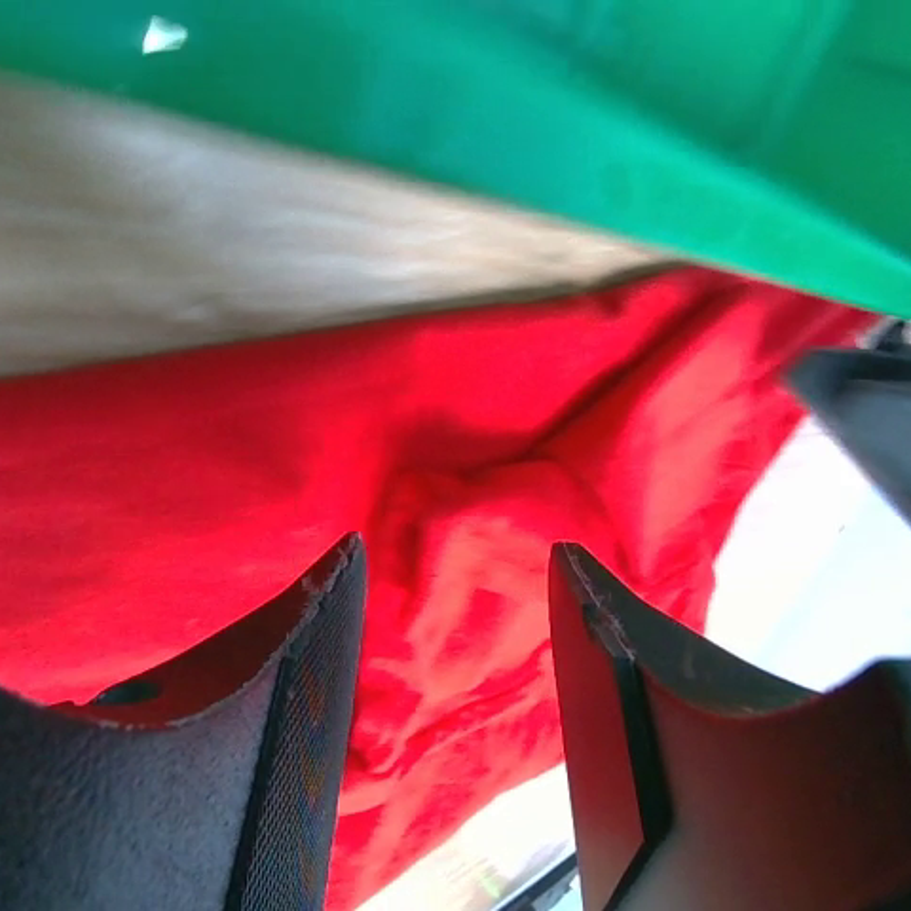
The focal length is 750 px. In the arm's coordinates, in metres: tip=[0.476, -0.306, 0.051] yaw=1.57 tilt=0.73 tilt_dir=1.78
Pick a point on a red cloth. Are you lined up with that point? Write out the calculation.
Red cloth: pixel (73, 522)
Where the gripper would land if it went straight down: (374, 474)
Gap right in the picture ~ -0.058 m
Gap up in the picture ~ 0.024 m (as if seen from straight overhead; perspective puts the point's pixel below the landing spot)
Picture right, in the arm's axes = (cos(yaw), sin(yaw)) = (cos(1.57), sin(1.57)) = (0.001, 1.000)
Picture up, in the arm's axes = (-sin(yaw), cos(yaw)) = (-1.000, 0.001)
Move = gap right * picture right + gap up * picture up = -0.058 * (0.001, 1.000) + 0.024 * (-1.000, 0.001) = (-0.024, -0.058) m
New position = tip + move = (0.476, -0.306) + (-0.024, -0.058) = (0.452, -0.364) m
Distance to move = sqrt((-0.024)**2 + (-0.058)**2) = 0.063 m
Lined up (within 0.02 m)? 0.063 >= 0.02, so no
